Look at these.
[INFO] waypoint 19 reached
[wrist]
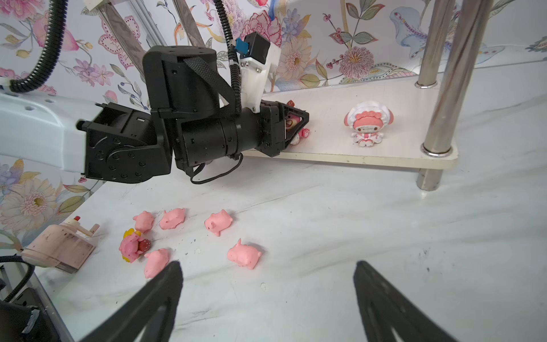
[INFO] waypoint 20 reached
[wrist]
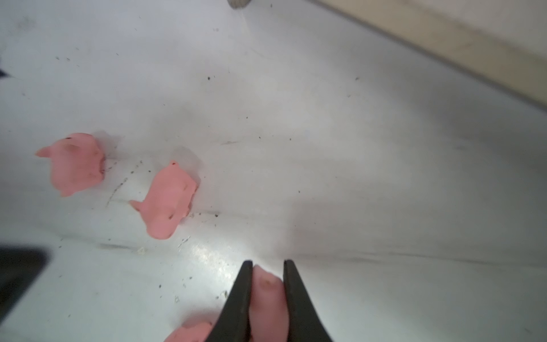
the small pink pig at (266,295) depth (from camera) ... 3 inches
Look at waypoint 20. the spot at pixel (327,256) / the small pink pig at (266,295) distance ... 3 inches
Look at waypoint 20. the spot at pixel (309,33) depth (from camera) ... 6 inches
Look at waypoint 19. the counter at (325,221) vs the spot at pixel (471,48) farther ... the counter at (325,221)
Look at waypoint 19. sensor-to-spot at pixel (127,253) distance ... 14 inches
